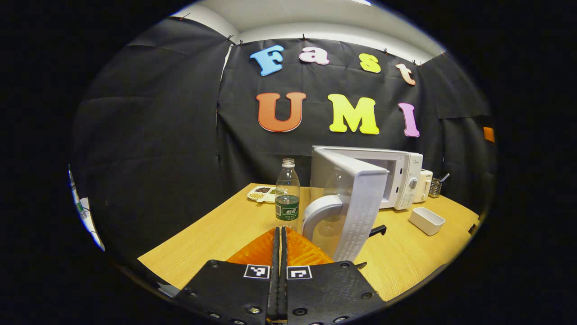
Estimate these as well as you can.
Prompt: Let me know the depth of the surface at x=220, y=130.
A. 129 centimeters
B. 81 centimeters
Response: B.

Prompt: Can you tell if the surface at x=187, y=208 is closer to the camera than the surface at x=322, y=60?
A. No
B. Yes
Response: B.

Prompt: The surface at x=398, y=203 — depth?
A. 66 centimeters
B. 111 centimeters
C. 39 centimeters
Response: C.

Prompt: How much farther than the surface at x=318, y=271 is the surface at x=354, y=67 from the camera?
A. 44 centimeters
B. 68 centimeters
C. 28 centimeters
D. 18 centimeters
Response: B.

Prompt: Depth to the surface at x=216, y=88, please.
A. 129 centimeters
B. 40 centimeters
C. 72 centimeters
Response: C.

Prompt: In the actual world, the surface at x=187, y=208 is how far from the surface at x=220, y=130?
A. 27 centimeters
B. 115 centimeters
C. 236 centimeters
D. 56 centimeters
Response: D.

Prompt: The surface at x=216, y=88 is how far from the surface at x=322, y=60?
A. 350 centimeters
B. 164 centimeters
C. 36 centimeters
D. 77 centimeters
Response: D.

